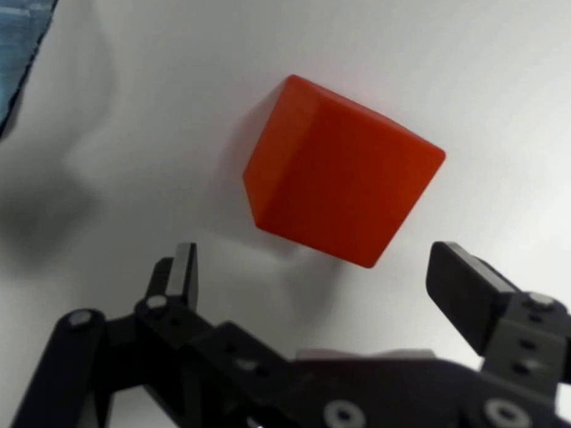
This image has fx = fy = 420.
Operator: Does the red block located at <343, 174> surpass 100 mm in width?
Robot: No
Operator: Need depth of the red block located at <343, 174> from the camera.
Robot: 14.0 cm or so.
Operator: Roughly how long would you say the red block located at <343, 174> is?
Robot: 7.4 cm, roughly.
